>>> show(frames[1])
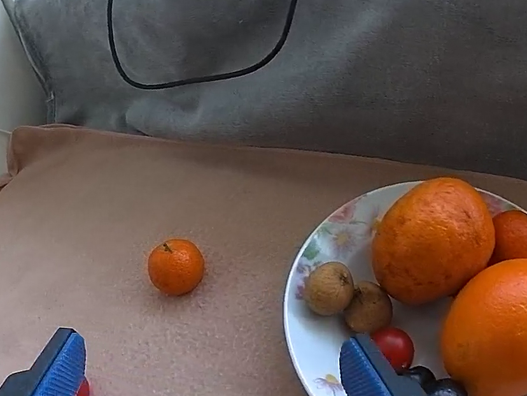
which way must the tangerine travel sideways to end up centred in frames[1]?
right
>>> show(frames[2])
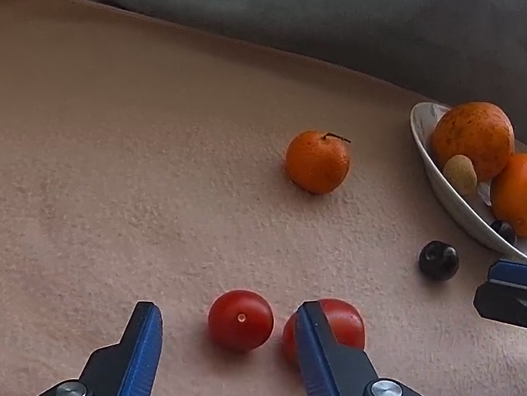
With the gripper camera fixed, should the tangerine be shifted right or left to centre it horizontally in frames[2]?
left
